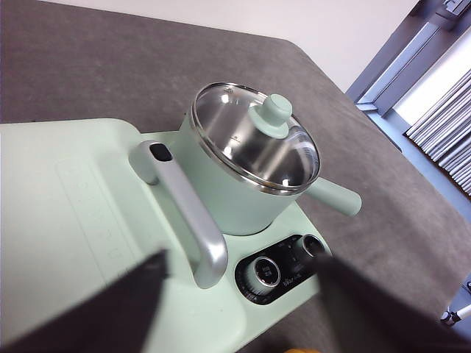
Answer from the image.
[request] The lid is the destination. Which way should the chrome handle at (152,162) be pushed: left or right?
[reply] right
[request] Is it true that advancing the gripper 0.13 metres would make its fingertips overshoot the lid?
[reply] Nope.
